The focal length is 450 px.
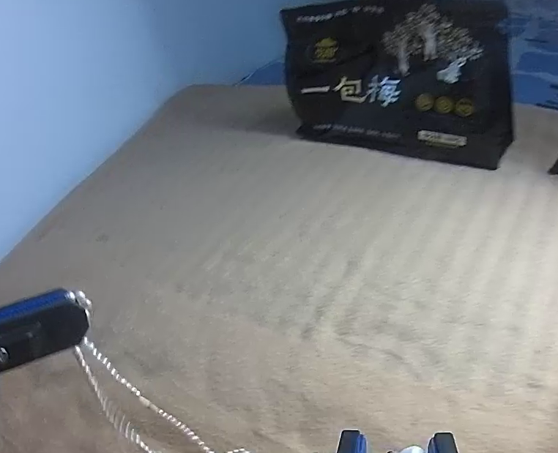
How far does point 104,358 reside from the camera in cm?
32.9

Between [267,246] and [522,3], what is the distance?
94.0 centimetres

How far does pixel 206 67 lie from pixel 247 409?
25.84 inches

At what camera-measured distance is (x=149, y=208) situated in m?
0.489

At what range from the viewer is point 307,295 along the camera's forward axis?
323mm

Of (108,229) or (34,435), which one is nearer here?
(34,435)

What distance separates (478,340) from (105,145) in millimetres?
592

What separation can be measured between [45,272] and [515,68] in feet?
2.356

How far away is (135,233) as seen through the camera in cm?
45.7

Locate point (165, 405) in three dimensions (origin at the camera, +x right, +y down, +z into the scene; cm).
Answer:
(-8.1, 11.5, 28.1)

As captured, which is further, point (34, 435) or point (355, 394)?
point (34, 435)

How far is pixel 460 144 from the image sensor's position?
400 millimetres

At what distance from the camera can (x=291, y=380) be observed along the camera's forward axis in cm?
26.8

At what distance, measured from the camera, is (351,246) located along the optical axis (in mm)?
351

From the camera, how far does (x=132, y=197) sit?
521 mm

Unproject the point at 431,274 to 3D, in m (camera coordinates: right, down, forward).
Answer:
(0.108, 0.033, 0.307)

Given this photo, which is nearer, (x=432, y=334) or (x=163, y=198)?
(x=432, y=334)

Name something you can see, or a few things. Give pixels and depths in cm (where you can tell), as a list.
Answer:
- fuzzy tan blanket (313,293): 32.2 cm
- pearl necklace (145,403)
